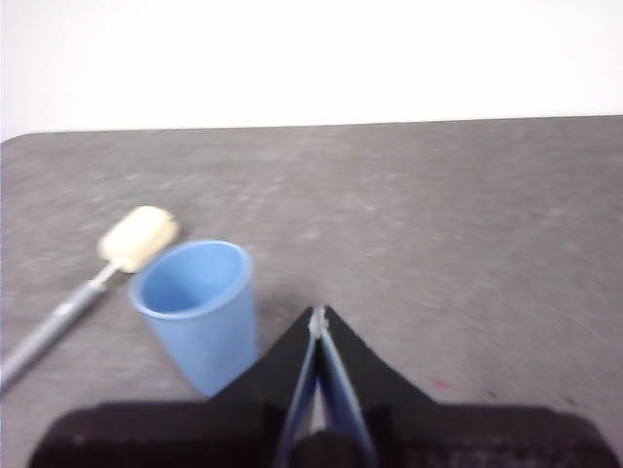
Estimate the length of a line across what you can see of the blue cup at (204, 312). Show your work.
Real span ~ 7.4 cm
Edge pixels: (162, 343), (250, 280)
Span in the image = sqrt((250 - 162)**2 + (343 - 280)**2) = 108 px
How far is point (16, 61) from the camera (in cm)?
84.2
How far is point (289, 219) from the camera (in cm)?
55.0
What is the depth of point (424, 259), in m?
0.454
